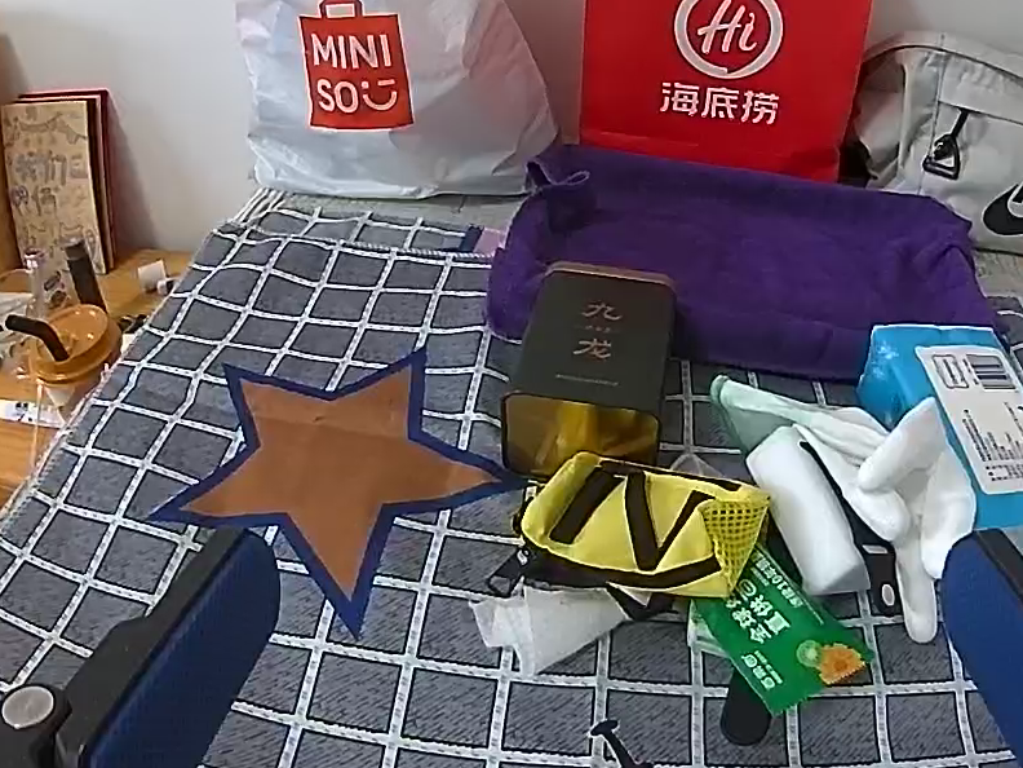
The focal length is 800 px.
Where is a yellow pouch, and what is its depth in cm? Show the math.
Position in the image: (636, 528)
Edges: (528, 505), (753, 549)
Span in the image = √((753 − 528)² + (549 − 505)²) = 229 px
Physical span ≈ 10.5 cm
Depth = focal length × physical span / span in the image = 800 × 10.5 / 229 = 36.7 cm
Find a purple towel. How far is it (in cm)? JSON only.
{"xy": [787, 270], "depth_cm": 59.7}
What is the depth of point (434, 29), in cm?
52.2
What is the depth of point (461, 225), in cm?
61.4
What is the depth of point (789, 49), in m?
0.603
